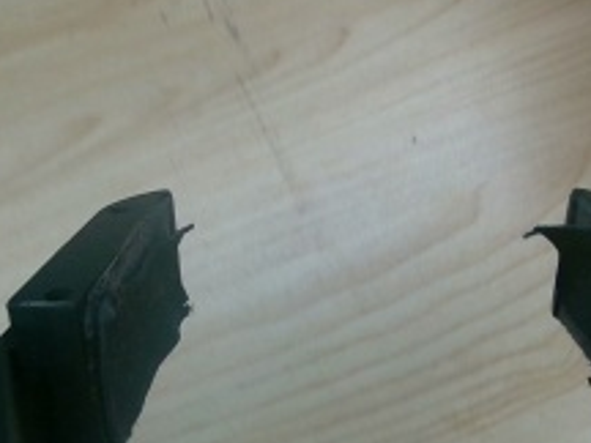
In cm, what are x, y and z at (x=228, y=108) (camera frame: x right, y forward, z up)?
(-2.9, 26.2, 4.9)

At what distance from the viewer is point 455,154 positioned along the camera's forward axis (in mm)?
245

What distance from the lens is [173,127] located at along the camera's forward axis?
26.0cm

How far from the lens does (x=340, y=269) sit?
0.227m

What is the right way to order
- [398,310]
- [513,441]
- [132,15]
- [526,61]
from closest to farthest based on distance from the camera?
[513,441]
[398,310]
[526,61]
[132,15]

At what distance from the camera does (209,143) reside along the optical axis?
0.837ft

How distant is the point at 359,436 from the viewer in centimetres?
20.0

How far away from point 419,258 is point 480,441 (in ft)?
0.229

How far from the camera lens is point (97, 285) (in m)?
0.077

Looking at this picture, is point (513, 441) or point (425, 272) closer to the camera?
point (513, 441)

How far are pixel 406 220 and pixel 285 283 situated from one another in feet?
0.176

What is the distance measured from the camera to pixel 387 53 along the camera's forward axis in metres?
0.270

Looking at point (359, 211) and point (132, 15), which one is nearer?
point (359, 211)

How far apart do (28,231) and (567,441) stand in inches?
8.55

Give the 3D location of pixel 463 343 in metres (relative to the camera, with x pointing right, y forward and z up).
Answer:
(0.061, 0.211, -0.044)

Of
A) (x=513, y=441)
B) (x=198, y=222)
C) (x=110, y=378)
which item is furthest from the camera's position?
(x=198, y=222)

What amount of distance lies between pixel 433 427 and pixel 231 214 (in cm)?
11.1

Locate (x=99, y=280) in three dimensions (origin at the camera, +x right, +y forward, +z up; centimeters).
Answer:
(-2.5, 7.8, -0.8)

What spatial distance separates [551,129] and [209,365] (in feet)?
0.557

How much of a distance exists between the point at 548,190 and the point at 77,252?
0.660 ft

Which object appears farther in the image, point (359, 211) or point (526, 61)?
point (526, 61)

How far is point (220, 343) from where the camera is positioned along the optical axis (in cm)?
21.8

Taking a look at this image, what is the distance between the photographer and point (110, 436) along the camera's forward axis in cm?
7.8
